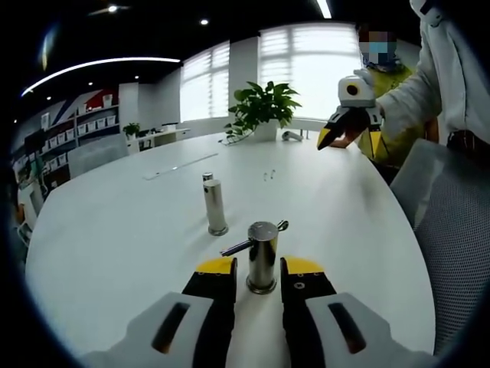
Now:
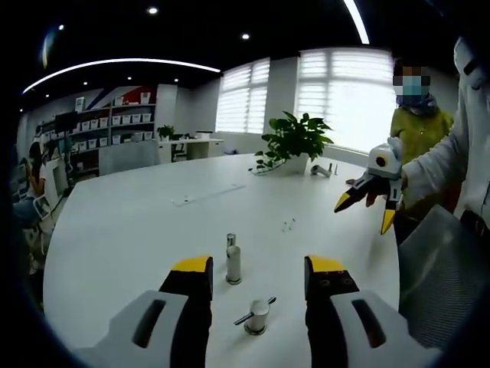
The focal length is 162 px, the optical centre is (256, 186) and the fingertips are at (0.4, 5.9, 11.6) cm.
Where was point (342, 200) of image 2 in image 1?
[322, 136]
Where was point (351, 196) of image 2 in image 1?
[330, 130]
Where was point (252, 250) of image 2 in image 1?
[235, 200]
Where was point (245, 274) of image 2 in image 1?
[232, 222]
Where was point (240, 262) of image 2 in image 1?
[222, 205]
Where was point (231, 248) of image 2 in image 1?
[208, 182]
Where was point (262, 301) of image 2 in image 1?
[266, 225]
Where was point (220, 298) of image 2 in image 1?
[205, 253]
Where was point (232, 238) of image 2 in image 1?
[209, 175]
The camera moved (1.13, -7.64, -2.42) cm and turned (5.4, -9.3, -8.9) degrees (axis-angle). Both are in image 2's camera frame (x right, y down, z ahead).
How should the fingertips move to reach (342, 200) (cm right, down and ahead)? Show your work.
Same point in image 1: (322, 136)
Lens distortion: too large to triangulate
Depth by eye ≈ 30.0 cm
Right of the camera ≈ 17.8 cm
Down from the camera ≈ 2.8 cm
Offset = (right, down, depth) - fingertips = (17.8, 2.8, 30.0) - (0.4, 5.9, 11.6) = (17.4, -3.1, 18.4) cm
If I closed now, would that point be between the fingertips? no
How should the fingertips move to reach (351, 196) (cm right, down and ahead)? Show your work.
Same point in image 1: (330, 130)
Lens distortion: too large to triangulate
Depth by eye ≈ 29.5 cm
Right of the camera ≈ 19.6 cm
Down from the camera ≈ 2.1 cm
Offset = (right, down, depth) - fingertips = (19.6, 2.1, 29.5) - (0.4, 5.9, 11.6) = (19.2, -3.8, 17.9) cm
If I closed now, would that point be between the fingertips? no
